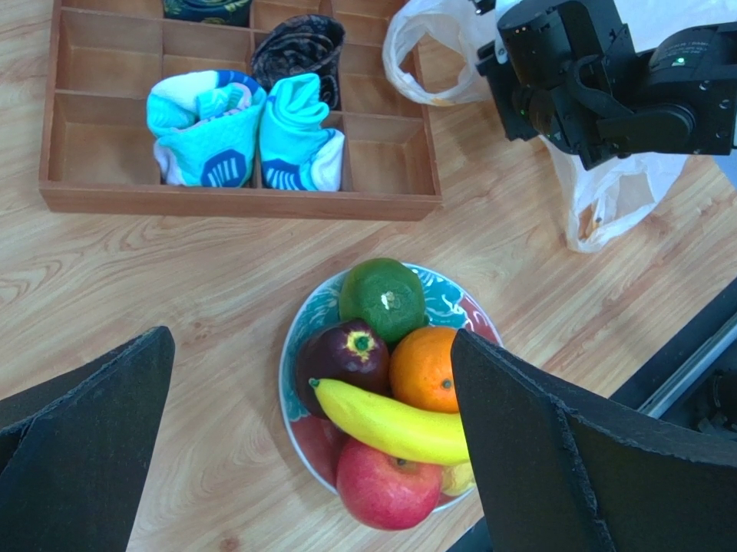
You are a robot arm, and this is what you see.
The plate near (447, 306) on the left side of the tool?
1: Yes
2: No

2

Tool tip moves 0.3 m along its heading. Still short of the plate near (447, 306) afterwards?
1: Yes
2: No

2

